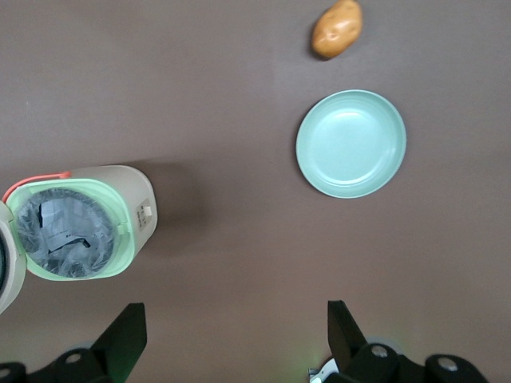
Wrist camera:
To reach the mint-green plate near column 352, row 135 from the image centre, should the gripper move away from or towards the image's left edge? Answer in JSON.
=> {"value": "away from"}
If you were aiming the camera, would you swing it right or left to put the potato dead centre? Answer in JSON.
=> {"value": "right"}
